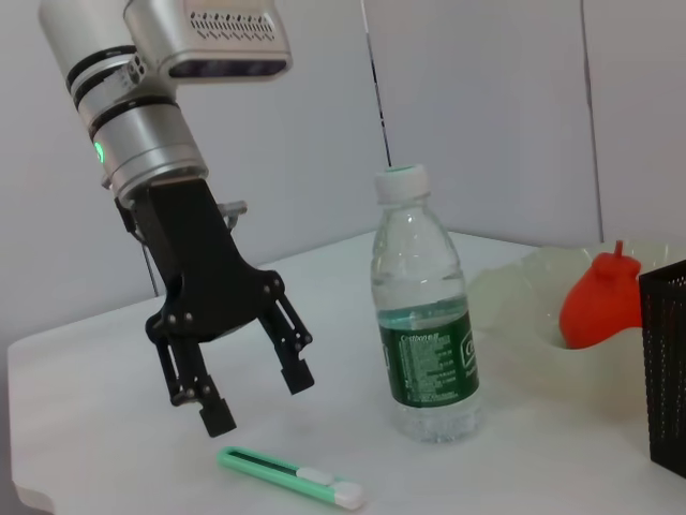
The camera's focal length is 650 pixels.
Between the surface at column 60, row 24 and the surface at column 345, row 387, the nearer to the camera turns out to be the surface at column 60, row 24.
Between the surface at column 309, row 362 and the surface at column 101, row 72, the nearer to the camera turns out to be the surface at column 101, row 72.
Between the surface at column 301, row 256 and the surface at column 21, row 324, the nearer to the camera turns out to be the surface at column 21, row 324.
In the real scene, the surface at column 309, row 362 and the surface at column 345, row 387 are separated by 7 cm, point to point.
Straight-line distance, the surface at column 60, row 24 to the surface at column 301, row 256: 63 cm.
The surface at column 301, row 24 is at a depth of 93 cm.
